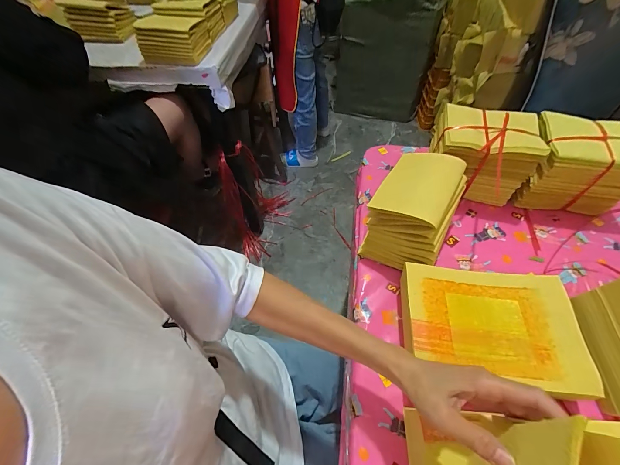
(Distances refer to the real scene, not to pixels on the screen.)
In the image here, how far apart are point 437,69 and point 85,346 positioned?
1.802 metres

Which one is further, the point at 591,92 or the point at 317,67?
the point at 317,67

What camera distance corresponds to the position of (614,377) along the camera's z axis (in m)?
0.375

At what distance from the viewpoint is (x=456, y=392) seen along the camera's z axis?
0.274 metres

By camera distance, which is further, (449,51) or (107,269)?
(449,51)

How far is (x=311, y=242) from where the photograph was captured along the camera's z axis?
57.07 inches

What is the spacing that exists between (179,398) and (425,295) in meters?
0.334

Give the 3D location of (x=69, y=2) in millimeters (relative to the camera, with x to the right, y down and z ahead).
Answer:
(-744, -711, 897)

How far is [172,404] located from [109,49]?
102.8cm

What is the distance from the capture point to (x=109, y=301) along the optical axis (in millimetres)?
221

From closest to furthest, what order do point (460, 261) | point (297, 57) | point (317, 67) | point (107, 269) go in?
point (107, 269) → point (460, 261) → point (297, 57) → point (317, 67)

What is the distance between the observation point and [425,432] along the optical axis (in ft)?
1.074

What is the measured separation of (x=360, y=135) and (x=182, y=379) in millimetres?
1872

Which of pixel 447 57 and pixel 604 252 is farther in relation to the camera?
pixel 447 57

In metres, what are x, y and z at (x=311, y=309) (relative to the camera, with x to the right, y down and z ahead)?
(0.002, 0.092, 0.347)

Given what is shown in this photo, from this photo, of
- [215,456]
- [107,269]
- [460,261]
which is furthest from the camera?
[460,261]

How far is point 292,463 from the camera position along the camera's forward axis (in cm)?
48.7

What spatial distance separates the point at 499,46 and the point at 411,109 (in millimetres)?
780

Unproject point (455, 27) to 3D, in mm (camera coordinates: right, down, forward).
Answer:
(697, -978, 1386)

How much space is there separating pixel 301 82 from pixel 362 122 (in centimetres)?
68.5

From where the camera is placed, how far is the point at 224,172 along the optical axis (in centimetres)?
117.9

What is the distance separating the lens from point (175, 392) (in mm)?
243

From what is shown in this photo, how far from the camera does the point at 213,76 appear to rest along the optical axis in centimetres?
84.1
